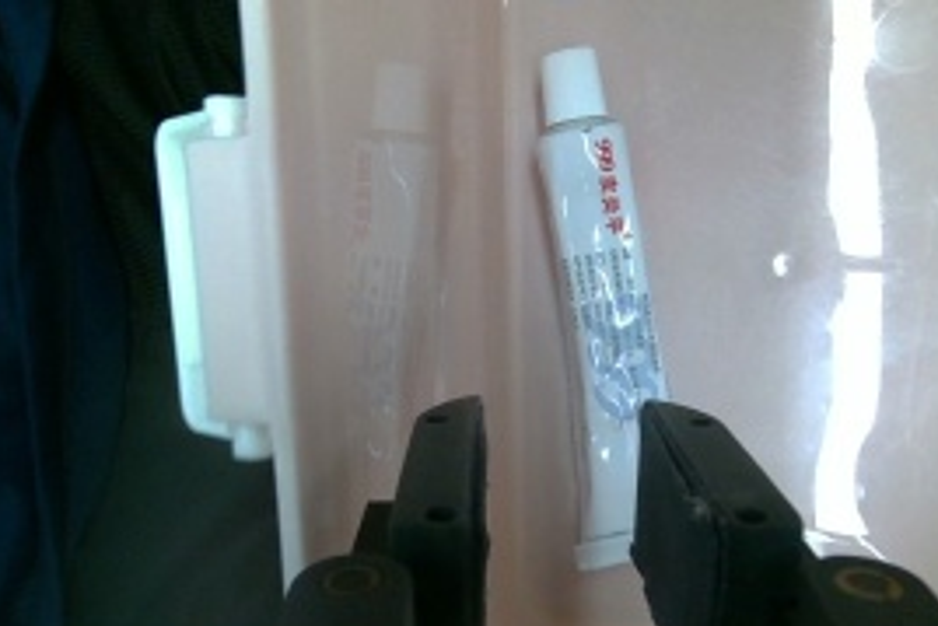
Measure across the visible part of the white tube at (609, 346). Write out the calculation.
Actual size ~ 13.0 cm
Endpoints: (582, 47), (629, 559)
Size in the image = sqrt((629 - 582)**2 + (559 - 47)**2) = 514 px
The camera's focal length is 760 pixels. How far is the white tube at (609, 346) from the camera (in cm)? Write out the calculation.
Distance from the camera = focal length * actual size / size in the image = 760 * 13.0 / 514 = 19.2 cm
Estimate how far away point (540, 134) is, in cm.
19.4
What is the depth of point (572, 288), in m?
0.188
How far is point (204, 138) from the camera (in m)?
0.084
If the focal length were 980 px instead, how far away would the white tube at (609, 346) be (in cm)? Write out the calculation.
Distance from the camera = focal length * actual size / size in the image = 980 * 13.0 / 514 = 24.8 cm
